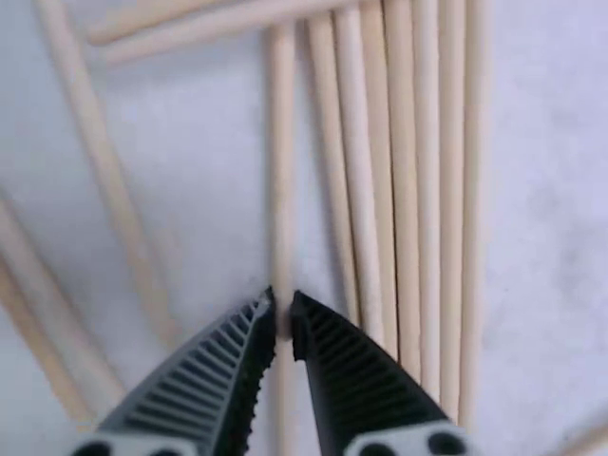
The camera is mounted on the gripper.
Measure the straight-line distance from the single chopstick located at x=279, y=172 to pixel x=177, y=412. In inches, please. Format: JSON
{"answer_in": 2.5}
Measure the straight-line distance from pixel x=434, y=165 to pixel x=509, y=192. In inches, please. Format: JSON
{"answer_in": 0.9}
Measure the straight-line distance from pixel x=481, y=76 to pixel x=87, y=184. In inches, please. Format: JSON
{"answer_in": 4.2}
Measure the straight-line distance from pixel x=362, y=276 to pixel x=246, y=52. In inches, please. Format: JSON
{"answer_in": 2.8}
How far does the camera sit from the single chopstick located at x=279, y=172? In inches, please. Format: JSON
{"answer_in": 4.7}
